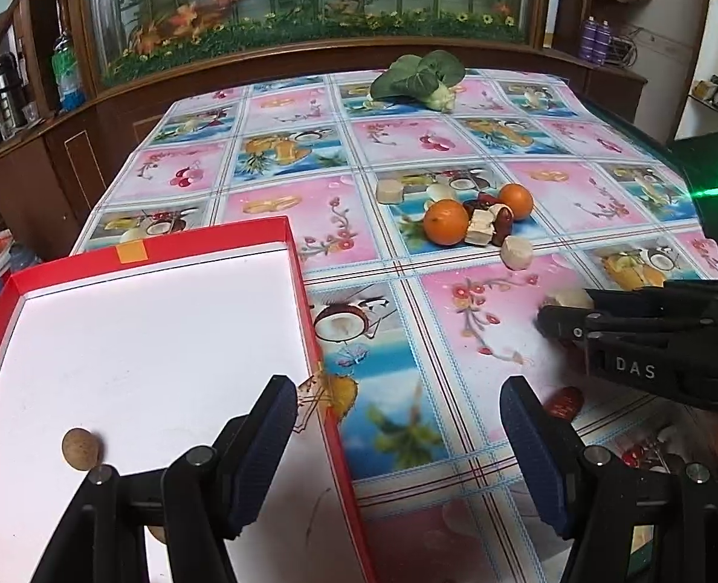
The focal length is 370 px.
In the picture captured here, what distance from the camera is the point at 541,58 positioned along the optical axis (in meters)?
1.178

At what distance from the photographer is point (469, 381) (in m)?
0.193

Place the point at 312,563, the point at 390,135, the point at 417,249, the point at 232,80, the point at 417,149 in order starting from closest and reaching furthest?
the point at 312,563 → the point at 417,249 → the point at 417,149 → the point at 390,135 → the point at 232,80

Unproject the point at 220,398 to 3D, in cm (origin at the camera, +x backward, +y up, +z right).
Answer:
(-18.4, -5.7, -7.5)

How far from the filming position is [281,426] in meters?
0.101

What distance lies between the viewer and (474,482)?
15.3cm

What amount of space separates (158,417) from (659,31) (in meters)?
2.050

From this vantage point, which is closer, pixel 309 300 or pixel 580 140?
pixel 309 300

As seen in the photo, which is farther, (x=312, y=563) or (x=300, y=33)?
(x=300, y=33)

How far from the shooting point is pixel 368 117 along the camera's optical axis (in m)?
0.470

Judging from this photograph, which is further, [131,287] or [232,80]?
[232,80]

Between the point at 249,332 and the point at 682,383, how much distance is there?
0.218 metres

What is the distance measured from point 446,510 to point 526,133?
1.539 feet

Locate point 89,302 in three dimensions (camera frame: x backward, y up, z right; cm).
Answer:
(-22.9, -0.9, -20.7)

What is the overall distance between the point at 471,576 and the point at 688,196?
51.5 centimetres

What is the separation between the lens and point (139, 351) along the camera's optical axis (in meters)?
0.202

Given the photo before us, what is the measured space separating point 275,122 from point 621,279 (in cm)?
45.5

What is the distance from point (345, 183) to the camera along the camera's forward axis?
338 mm

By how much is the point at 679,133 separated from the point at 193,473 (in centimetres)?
162.3

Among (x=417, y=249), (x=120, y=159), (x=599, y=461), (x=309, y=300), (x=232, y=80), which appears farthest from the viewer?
(x=120, y=159)

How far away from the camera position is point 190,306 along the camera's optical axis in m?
0.229

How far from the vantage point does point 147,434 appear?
165 millimetres

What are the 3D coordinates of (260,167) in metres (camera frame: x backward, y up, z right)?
(-0.374, 0.131, -0.107)
